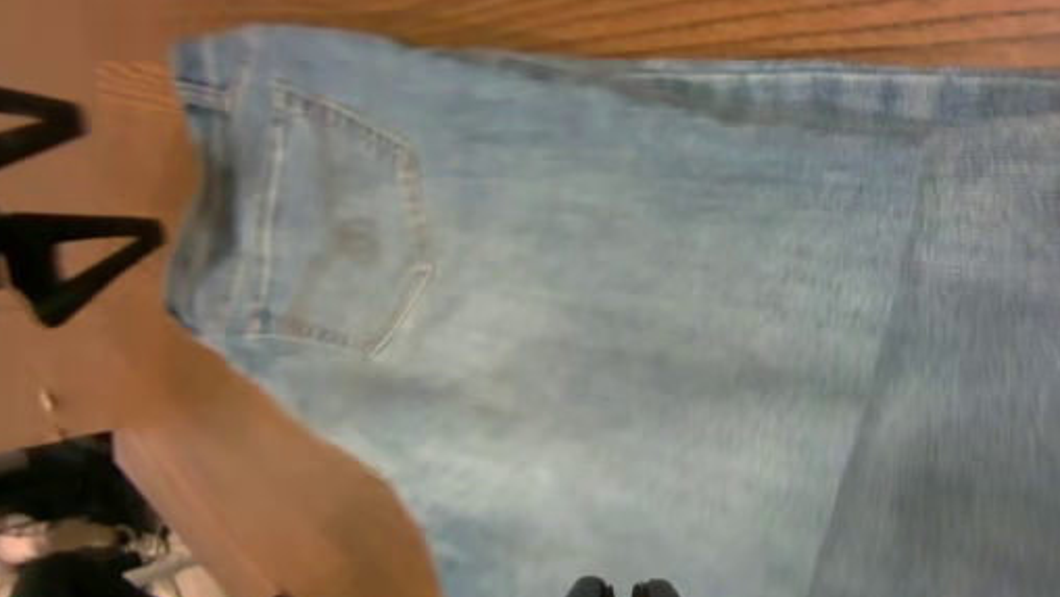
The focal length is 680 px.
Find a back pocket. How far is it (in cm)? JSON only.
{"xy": [345, 236], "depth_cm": 36.0}
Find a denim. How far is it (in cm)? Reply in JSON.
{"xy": [804, 337], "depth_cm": 22.0}
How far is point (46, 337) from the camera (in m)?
0.683
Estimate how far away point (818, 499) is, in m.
0.223
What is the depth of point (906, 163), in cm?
19.4
